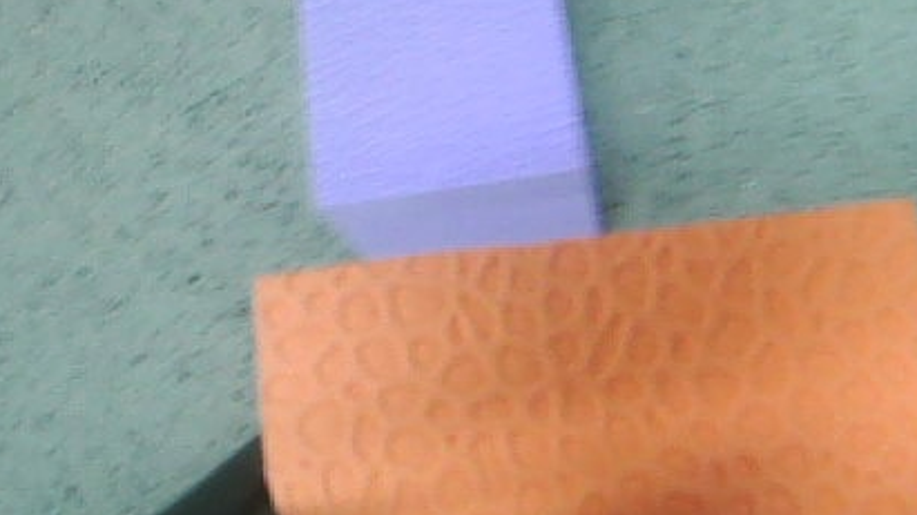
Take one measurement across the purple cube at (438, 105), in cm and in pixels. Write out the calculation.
Actual size ≈ 6.1 cm
Opposite edges: (307, 125), (578, 85)
Size in the image = √((578 - 307)² + (125 - 85)²) = 274 px
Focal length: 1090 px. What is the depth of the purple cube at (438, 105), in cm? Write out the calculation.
Depth = focal length · actual size / size in the image = 1090 · 6.1 / 274 = 24.3 cm
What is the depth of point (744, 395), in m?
0.096
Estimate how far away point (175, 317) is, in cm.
29.5
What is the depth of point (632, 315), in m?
0.097
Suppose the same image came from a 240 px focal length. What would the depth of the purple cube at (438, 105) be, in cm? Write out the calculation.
Depth = focal length · actual size / size in the image = 240 · 6.1 / 274 = 5.3 cm
